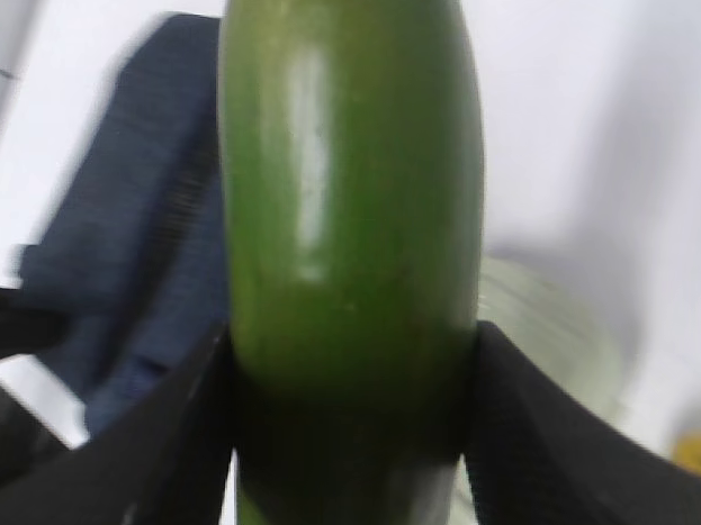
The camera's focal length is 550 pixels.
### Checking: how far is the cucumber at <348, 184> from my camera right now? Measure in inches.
3.2 in

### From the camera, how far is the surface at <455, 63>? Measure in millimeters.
86 mm

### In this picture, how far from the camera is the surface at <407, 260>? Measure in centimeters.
8.6 cm

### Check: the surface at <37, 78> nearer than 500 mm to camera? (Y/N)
N

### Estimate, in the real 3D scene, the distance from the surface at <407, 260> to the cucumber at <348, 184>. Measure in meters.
0.015 m

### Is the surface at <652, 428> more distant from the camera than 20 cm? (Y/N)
Y

